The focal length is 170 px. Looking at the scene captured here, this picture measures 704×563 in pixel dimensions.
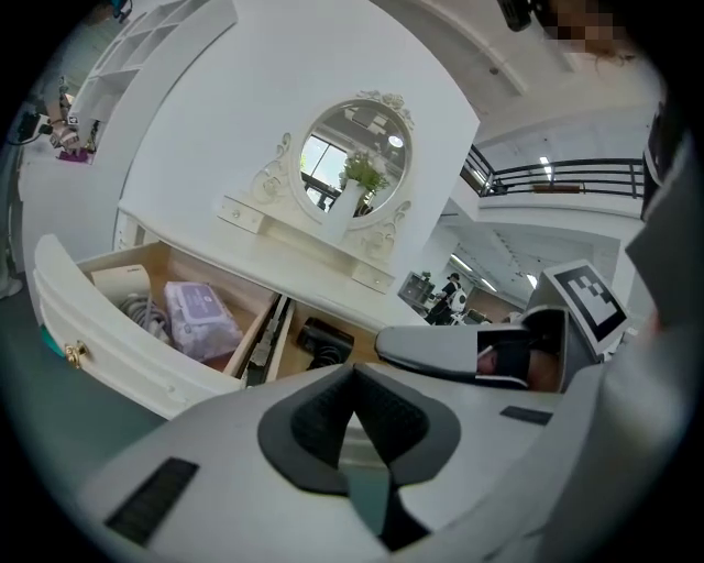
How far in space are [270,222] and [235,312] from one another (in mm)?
360

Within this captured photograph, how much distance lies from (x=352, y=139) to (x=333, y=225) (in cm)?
41.7

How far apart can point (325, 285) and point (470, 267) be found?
572.7cm

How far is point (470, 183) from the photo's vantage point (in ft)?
8.126

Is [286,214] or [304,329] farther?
[286,214]

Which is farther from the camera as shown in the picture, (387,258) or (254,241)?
(387,258)

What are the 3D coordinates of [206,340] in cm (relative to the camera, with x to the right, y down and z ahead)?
(-19.4, 8.5, 17.5)

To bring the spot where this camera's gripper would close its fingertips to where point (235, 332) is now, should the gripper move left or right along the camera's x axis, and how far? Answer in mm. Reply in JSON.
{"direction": "left", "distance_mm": 184}

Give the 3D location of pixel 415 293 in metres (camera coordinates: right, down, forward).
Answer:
(1.576, 0.376, 3.821)

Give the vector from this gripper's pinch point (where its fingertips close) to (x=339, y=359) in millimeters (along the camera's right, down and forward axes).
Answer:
(-28, 103, 188)

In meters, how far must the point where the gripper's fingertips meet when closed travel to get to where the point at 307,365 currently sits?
0.240

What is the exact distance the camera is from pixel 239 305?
34.5 cm

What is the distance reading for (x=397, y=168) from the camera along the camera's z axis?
0.651 m

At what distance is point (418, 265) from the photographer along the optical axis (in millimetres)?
3818

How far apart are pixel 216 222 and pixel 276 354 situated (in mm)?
531

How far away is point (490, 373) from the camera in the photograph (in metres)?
0.070

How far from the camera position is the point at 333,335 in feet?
1.112

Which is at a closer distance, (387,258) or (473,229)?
(387,258)

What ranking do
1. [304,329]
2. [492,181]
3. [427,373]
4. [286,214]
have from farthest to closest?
[492,181] > [286,214] > [304,329] > [427,373]

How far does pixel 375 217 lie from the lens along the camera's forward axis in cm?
66.7

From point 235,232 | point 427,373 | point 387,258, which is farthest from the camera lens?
point 387,258

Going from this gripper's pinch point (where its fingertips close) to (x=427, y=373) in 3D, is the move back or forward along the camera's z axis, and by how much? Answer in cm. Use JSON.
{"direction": "back", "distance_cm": 2.4}

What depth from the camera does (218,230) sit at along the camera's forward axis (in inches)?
18.05

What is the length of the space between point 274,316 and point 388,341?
1.028ft

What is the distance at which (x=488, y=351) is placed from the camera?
74 mm

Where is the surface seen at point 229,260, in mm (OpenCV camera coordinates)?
(-216, -31, 260)

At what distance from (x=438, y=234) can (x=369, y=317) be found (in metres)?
4.179
